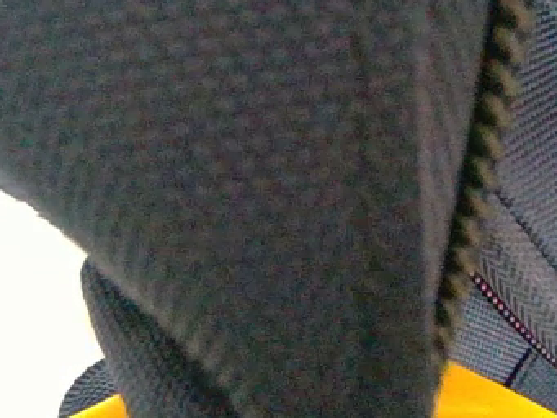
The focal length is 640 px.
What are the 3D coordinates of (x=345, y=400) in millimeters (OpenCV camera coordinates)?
(5, 15, 52)

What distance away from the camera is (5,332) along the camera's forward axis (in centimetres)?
13.8

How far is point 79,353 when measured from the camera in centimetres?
14.9

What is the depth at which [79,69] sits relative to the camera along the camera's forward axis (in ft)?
0.17

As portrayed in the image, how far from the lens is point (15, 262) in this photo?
13.4cm

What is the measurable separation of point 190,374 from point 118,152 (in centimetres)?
2.0

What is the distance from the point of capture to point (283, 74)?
48 millimetres

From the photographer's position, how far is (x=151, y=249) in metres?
0.05

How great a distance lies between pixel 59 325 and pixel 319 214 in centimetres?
11.1

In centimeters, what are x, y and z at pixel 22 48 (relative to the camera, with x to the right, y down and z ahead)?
(-2.0, -1.3, 5.1)

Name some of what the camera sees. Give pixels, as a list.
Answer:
- zipper [500, 82]

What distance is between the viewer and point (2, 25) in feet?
0.17

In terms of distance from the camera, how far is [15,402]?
145 millimetres
